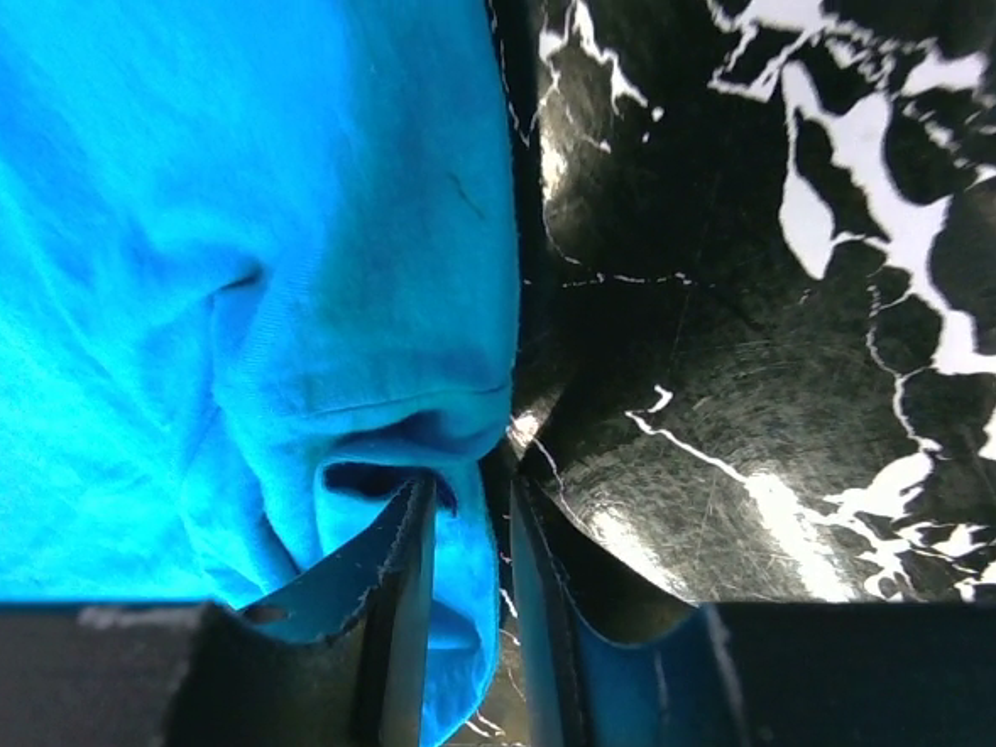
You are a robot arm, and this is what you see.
remaining TCP advance to the cloth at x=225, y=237 (millimeters) = 26
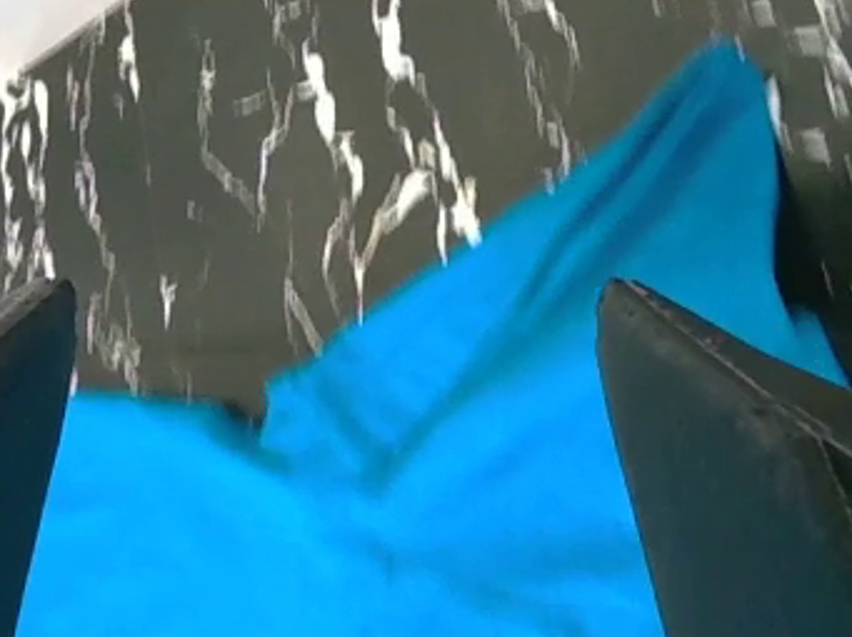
remaining TCP advance to the cloth at x=393, y=578 (millimeters) = 16
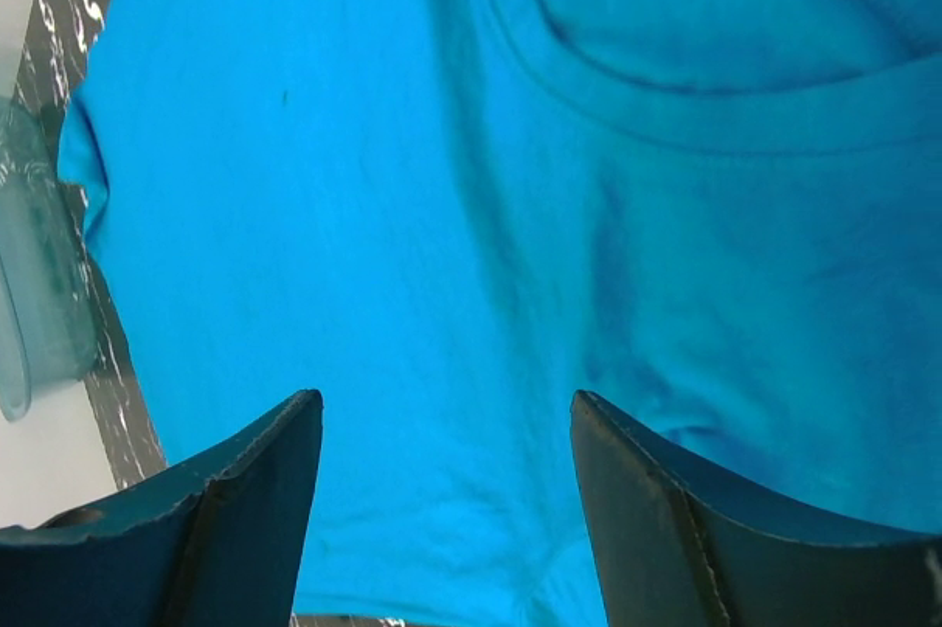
remaining TCP advance to the teal cloth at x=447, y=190 (millimeters) = 122
